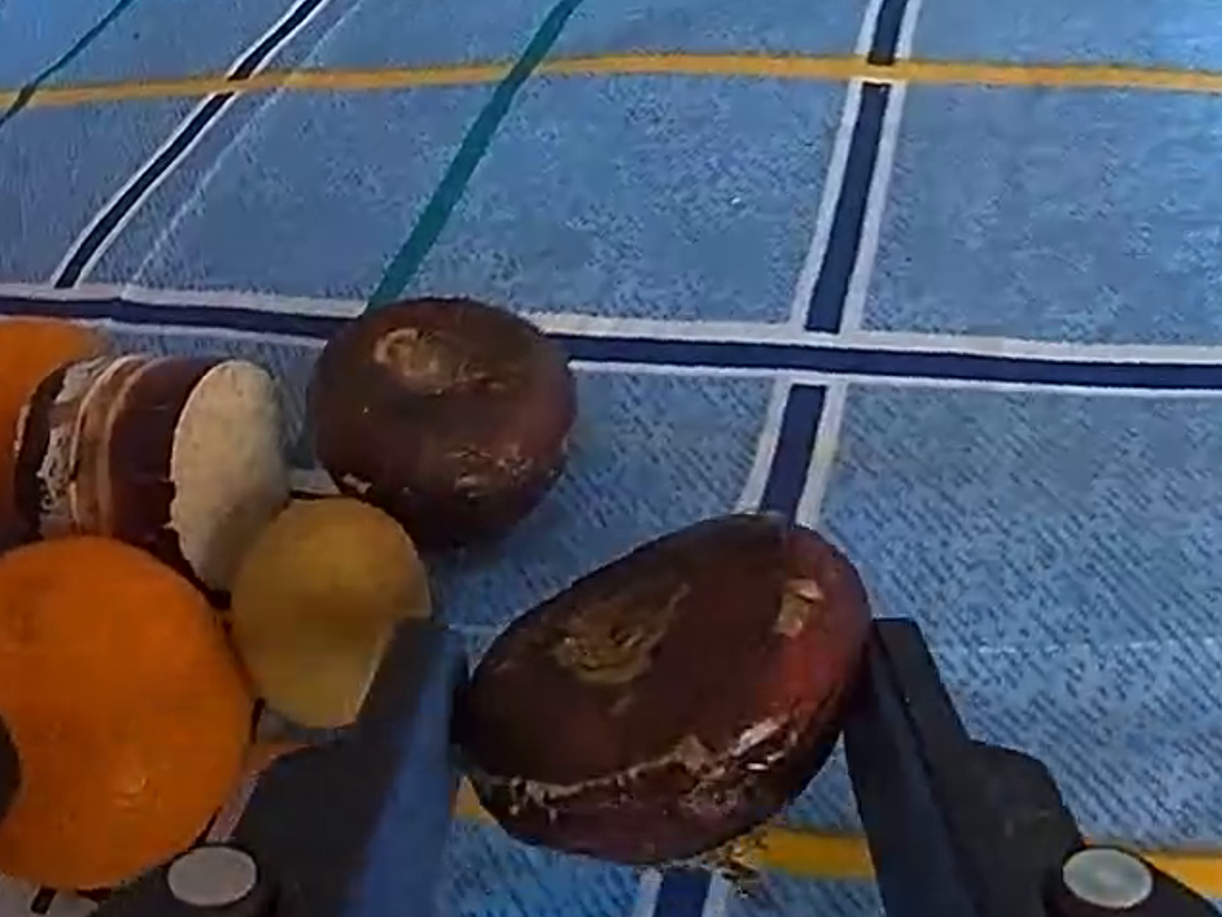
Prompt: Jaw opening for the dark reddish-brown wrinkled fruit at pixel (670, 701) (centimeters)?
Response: It's about 4.1 centimetres across.

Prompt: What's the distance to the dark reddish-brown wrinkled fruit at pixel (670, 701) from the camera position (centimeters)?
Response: I'd say 10.1 centimetres.

